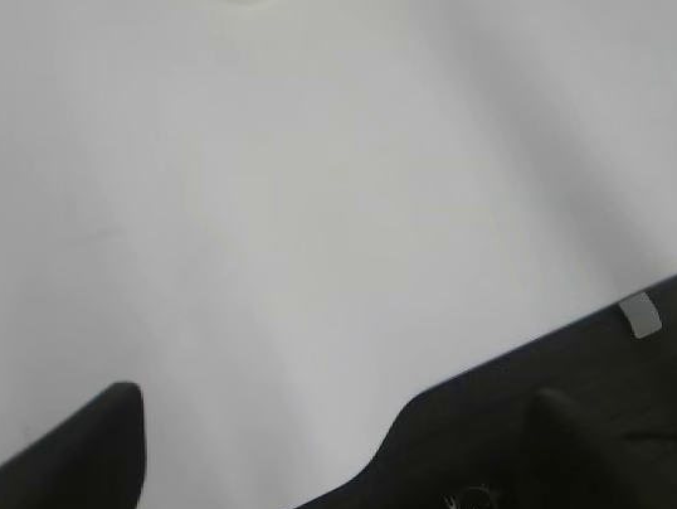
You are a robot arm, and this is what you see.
Depth-wise, of point (251, 343) and point (277, 18), the nearer is point (251, 343).
The z-distance from the camera to point (622, 166) is 15.7 inches.
Point (276, 30) appears at a camera distance of 16.4 inches.
The distance between the lens and point (310, 228) is 14.1 inches.
